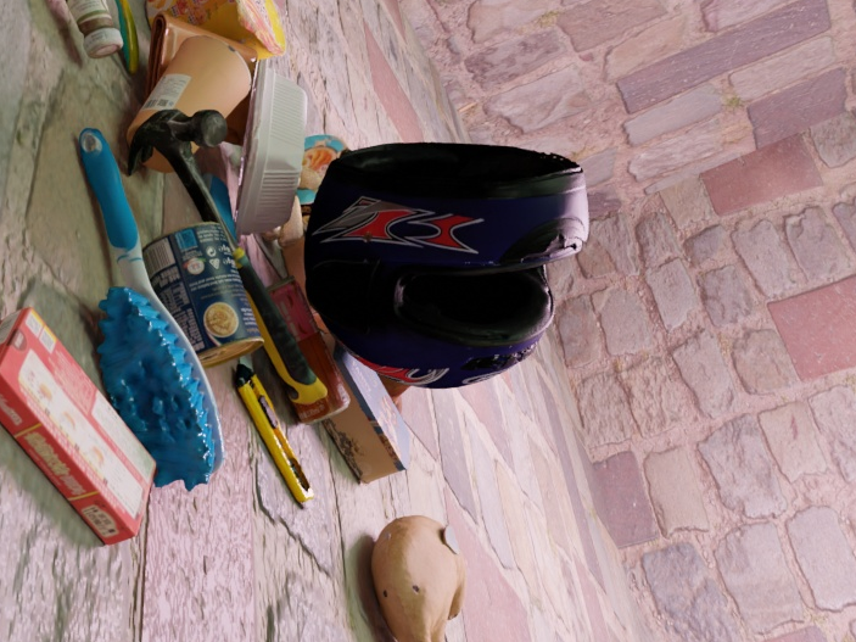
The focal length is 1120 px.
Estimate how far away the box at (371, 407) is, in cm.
125.1
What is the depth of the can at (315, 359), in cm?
115.0
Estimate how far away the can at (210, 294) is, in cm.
94.8
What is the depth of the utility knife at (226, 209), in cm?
110.7
